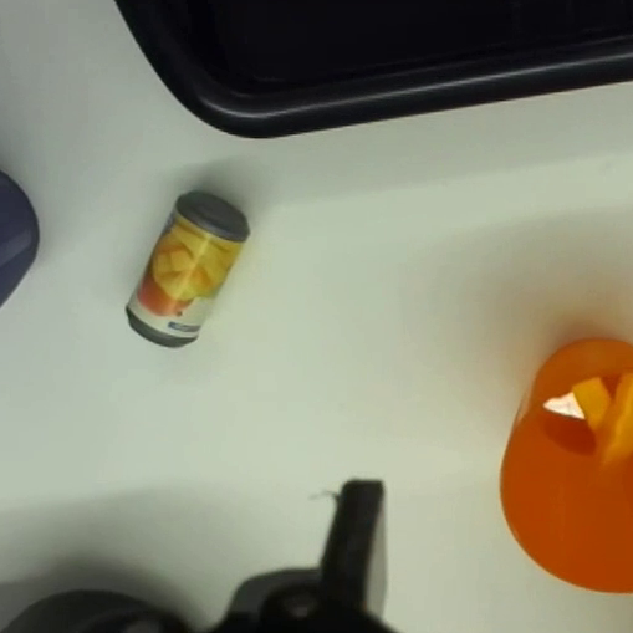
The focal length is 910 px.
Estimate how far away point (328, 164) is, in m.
0.33
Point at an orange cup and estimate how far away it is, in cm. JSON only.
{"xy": [621, 524], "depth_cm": 34.1}
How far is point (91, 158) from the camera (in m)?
0.33
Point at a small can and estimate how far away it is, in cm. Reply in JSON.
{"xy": [189, 263], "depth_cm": 31.8}
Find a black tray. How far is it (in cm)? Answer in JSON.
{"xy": [300, 35], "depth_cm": 31.3}
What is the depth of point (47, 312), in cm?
35.4
